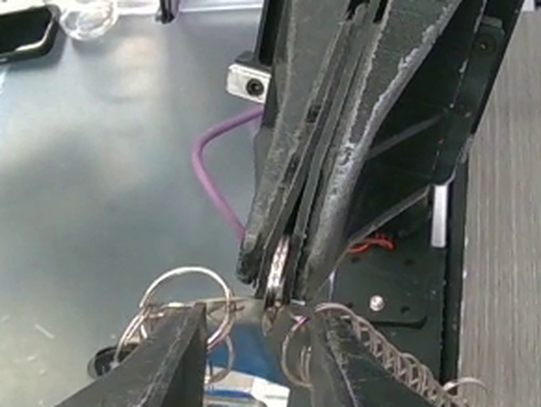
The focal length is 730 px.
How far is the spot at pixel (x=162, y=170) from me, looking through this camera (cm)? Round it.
Somewhere near 65 cm.
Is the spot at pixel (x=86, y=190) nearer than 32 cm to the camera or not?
No
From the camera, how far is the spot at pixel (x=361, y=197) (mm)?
Close to 197 mm.
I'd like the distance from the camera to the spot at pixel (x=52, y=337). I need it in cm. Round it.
Around 57 cm.
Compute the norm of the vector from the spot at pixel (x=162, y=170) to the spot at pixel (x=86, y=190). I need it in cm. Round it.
That's roughly 7 cm.
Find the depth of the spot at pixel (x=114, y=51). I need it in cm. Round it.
Close to 77 cm.
